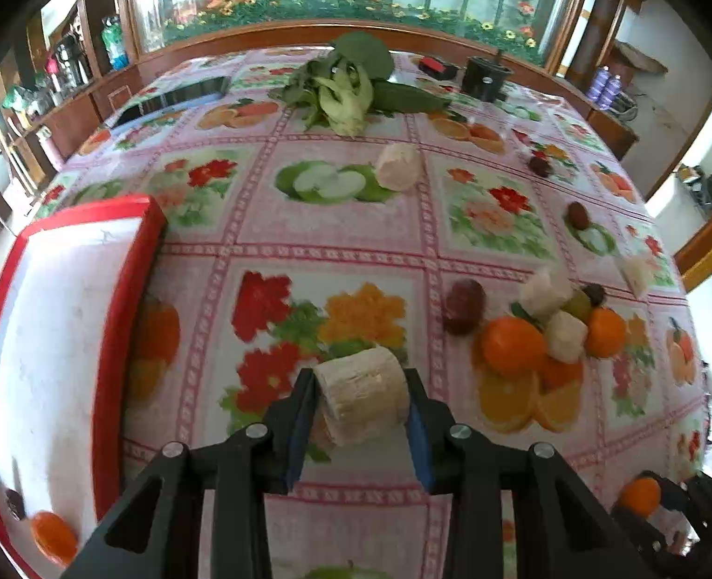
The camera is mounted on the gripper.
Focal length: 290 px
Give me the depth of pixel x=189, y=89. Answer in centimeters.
27.0 cm, roughly.
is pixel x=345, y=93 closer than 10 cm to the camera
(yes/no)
no
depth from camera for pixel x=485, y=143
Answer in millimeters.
I'd say 246 mm.
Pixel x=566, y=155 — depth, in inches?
Maybe 10.7 in.
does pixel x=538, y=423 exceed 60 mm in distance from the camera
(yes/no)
yes
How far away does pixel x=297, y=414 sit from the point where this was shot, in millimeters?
Approximately 86 mm.
